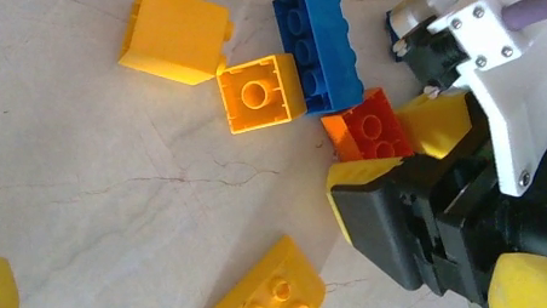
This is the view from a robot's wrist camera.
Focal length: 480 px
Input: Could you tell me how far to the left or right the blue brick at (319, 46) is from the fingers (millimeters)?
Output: Right 33 mm
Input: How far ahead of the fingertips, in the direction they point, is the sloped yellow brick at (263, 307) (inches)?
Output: 3.4 in
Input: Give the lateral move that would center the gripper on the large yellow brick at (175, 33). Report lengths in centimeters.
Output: Left 3.1 cm
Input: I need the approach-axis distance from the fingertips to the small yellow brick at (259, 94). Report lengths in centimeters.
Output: 14.0 cm
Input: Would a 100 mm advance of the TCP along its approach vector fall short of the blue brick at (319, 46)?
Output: Yes
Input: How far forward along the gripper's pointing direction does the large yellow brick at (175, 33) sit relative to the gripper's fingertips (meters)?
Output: 0.124 m
